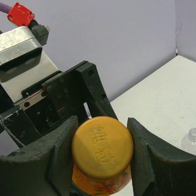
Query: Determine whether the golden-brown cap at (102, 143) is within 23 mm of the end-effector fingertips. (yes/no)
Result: no
